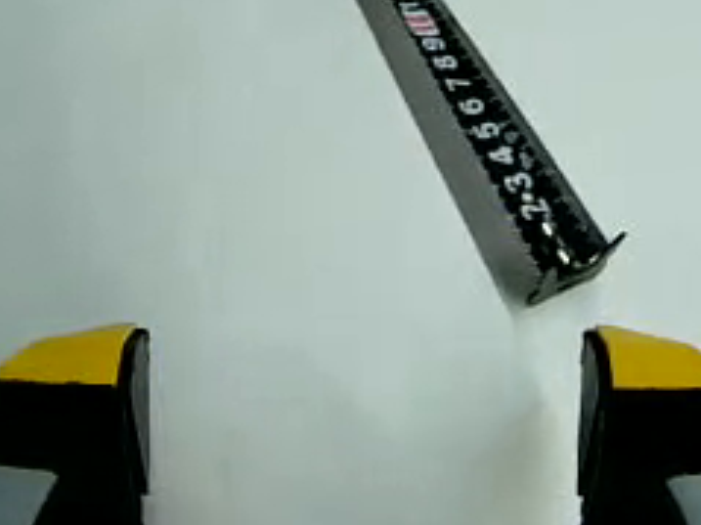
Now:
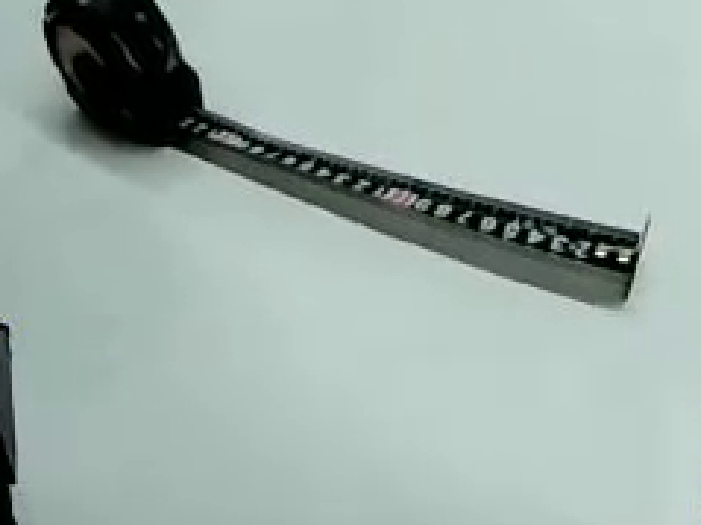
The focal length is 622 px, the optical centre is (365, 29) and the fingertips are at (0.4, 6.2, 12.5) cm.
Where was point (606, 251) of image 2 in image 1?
[553, 231]
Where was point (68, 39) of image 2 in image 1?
out of view
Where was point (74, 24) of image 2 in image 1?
out of view
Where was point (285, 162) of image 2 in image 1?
out of view
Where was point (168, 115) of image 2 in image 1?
out of view
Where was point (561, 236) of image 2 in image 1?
[528, 175]
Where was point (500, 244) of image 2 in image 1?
[459, 135]
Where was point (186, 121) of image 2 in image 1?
out of view
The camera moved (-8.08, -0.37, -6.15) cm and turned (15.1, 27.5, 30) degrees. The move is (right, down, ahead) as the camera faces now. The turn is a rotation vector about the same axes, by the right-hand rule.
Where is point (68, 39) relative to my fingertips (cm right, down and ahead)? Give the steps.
Match in image 1: out of view, so can't triangulate
Depth by eye: about 30.8 cm
Right of the camera: about -16.0 cm
Down from the camera: about 0.5 cm
From the fingertips = (right, down, depth) - fingertips = (-16.0, 0.5, 30.8) - (0.4, 6.2, 12.5) = (-16.4, -5.7, 18.3) cm
Between the fingers? no
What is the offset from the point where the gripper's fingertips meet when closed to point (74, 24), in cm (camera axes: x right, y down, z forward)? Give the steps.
Match in image 1: out of view, so can't triangulate
Depth by eye: about 29.8 cm
Right of the camera: about -15.1 cm
Down from the camera: about -0.2 cm
From the fingertips = (right, down, depth) - fingertips = (-15.1, -0.2, 29.8) - (0.4, 6.2, 12.5) = (-15.5, -6.4, 17.3) cm
Between the fingers? no
